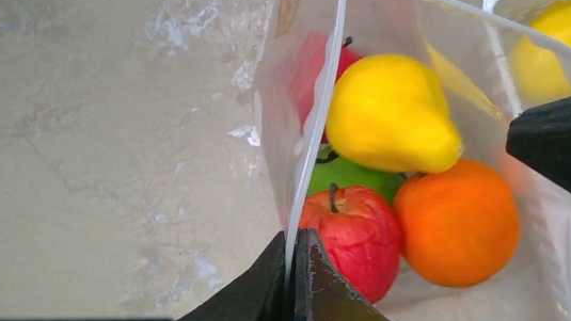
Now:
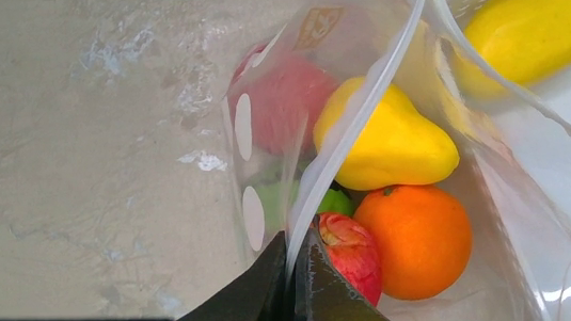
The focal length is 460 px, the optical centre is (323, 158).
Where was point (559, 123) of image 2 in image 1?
out of view
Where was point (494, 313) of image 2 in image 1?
[521, 311]
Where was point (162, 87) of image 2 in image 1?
[221, 63]
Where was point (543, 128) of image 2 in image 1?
out of view
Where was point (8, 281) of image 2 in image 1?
[56, 231]
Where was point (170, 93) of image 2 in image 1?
[227, 68]
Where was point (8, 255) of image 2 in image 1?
[58, 207]
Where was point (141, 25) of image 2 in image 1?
[207, 1]
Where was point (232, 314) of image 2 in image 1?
on the gripper
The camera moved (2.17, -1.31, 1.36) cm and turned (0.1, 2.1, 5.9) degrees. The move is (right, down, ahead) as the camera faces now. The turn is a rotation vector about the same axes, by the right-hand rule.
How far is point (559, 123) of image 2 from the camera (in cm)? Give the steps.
Same point in image 1: out of view, so can't triangulate
Depth by eye ≈ 32.7 cm
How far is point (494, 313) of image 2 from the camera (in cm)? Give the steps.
Same point in image 1: (521, 311)
Lens distortion: small
With the camera's turn undone = (521, 311) rotated by (-0.1, -2.1, -5.9) degrees = (516, 290)
Parallax in y = 290 - 313 = -23 px
Pixels from centre = 290 - 158 = 132 px
Depth = (focal length × move down - pixels from centre × move ahead) / parallax = (460 × (-1.31) - 132 × 1.36) / (-23) = (-602.6 - 179.52) / (-23) = -782.12 / (-23) = 34.0 cm
